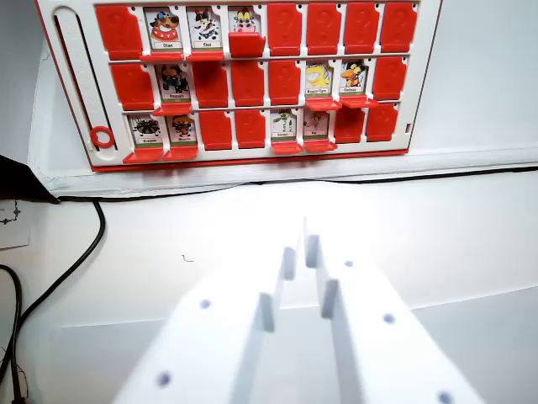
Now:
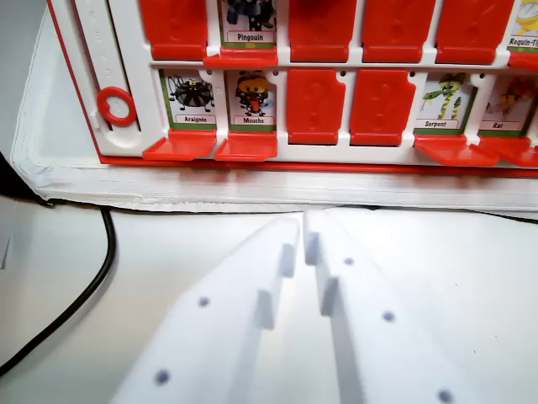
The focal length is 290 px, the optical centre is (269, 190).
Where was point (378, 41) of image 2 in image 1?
[241, 96]
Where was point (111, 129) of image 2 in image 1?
[98, 150]
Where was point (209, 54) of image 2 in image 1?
[155, 106]
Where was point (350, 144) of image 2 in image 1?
[239, 148]
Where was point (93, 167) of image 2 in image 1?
[86, 174]
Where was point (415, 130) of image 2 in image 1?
[271, 138]
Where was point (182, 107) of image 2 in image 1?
[141, 134]
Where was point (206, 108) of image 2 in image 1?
[155, 134]
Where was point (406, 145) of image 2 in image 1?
[268, 146]
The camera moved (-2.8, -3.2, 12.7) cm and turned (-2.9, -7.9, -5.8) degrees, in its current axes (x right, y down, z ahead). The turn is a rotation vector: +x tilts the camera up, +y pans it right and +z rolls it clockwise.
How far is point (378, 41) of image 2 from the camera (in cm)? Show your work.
In image 1: (241, 96)
Lens distortion: small
Corrected for the turn = (241, 96) rotated by (2.9, 7.9, 5.8) degrees = (291, 79)
Disparity in x = 291 - 378 = -87 px
Pixels from centre = 291 - 269 = 22 px
Depth = (focal length * move right - pixels from centre * move ahead) / disparity = (290 * (-2.8) - 22 * 12.7) / (-87) = (-812 - 279.4) / (-87) = -1091.4 / (-87) = 12.5 cm
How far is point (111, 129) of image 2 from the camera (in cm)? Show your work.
In image 1: (98, 150)
Lens distortion: small
Corrected for the turn = (98, 150) rotated by (2.9, 7.9, 5.8) degrees = (152, 124)
Disparity in x = 152 - 111 = 41 px
Pixels from centre = 152 - 269 = -117 px
Depth = (focal length * move right - pixels from centre * move ahead) / disparity = (290 * (-2.8) - (-117) * 12.7) / 41 = (-812 - (-1485.9)) / 41 = 673.9 / 41 = 16.4 cm
